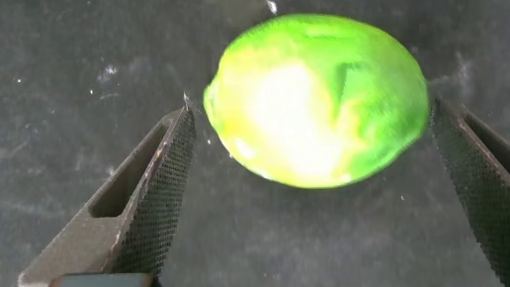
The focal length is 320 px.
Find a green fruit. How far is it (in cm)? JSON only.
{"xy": [317, 96], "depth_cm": 9.4}
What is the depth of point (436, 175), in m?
0.173
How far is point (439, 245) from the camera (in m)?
0.193
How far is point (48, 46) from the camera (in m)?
0.138
